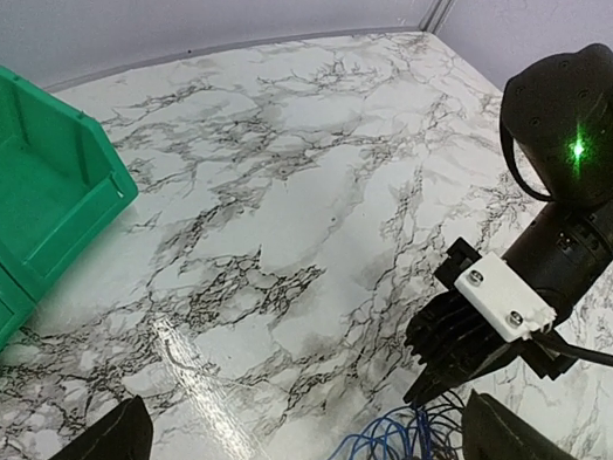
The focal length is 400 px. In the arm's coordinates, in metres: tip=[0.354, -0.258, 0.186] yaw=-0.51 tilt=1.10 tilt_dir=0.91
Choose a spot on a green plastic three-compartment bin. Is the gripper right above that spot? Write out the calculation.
Green plastic three-compartment bin: at (23, 176)
Spot straight below the gripper: (233, 453)
Offset right in the image ≈ -0.216 m
Offset up in the image ≈ 0.196 m
Image right, in the arm's axes = (cos(yaw), sin(yaw)) = (cos(-0.51), sin(-0.51)) = (0.873, -0.488)
Image up, in the arm's axes = (-sin(yaw), cos(yaw)) = (0.488, 0.873)
Move = offset right * image right + offset up * image up = -0.216 * (0.873, -0.488) + 0.196 * (0.488, 0.873) = (-0.093, 0.277) m
New position = tip + move = (0.354, -0.258) + (-0.093, 0.277) = (0.261, 0.019) m
Length of the move = sqrt((-0.093)^2 + 0.277^2) = 0.292 m
Lined up (within 0.02 m)? 0.292 >= 0.02, so no
